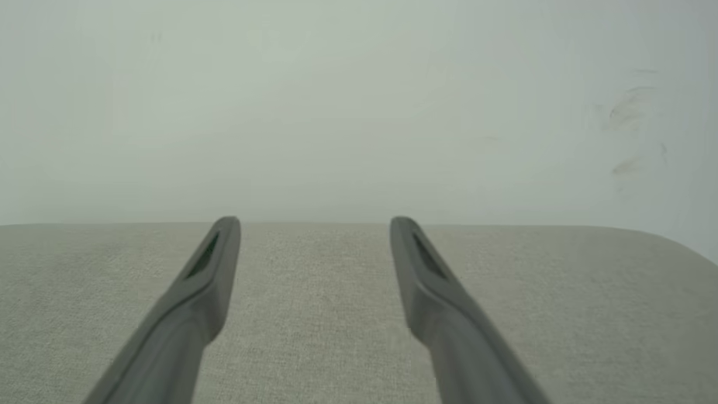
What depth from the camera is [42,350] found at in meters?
0.273

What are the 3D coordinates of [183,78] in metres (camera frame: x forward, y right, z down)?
(0.616, -0.303, -0.214)

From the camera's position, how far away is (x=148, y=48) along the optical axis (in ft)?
1.967

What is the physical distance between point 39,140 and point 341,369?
0.789 metres

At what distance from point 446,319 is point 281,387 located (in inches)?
8.52

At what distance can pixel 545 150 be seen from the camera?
637 mm

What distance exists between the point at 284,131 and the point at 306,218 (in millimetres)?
168

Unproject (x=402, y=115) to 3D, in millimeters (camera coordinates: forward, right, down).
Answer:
(626, 69, -140)

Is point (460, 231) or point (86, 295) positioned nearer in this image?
point (86, 295)

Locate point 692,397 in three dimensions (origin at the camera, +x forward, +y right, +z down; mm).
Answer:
(262, 219, 129)

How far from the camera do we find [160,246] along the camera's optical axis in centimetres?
44.1

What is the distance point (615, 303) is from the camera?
1.152 ft

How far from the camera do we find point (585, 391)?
0.863ft

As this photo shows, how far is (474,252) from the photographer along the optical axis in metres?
0.429

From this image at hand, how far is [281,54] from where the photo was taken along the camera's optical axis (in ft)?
1.957

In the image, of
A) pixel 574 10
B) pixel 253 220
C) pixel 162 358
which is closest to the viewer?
pixel 162 358

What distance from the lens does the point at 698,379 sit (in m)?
0.276

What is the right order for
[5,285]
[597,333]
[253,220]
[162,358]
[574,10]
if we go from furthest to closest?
[253,220] > [574,10] > [5,285] > [597,333] > [162,358]

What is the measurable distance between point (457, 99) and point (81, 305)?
0.570m

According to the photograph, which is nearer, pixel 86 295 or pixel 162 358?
pixel 162 358

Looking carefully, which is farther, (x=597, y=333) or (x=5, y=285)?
(x=5, y=285)

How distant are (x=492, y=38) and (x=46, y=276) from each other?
66.5 cm

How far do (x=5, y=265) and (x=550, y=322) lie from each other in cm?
59.3
